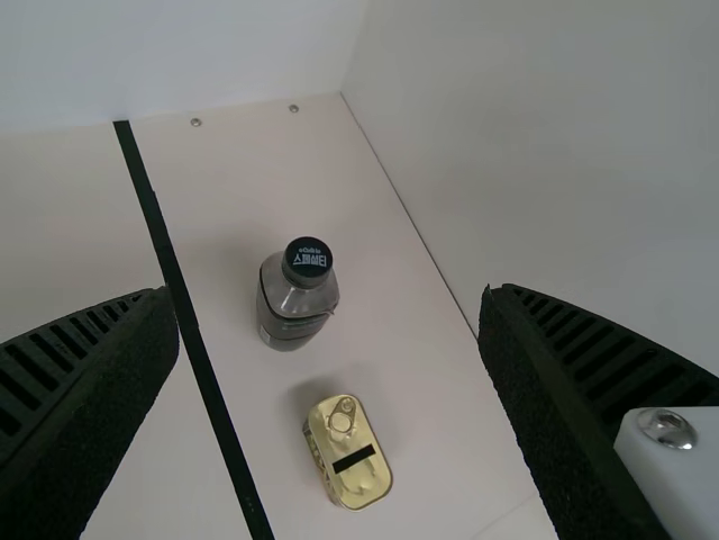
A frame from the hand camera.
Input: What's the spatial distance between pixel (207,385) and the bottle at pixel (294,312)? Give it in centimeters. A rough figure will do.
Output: 15
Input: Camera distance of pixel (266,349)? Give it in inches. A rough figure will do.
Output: 19
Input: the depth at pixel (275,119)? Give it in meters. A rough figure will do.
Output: 0.62
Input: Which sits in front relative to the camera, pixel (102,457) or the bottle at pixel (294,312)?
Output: pixel (102,457)
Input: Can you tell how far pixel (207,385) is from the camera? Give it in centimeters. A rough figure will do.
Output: 44
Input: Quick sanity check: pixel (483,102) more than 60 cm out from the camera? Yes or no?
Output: No.
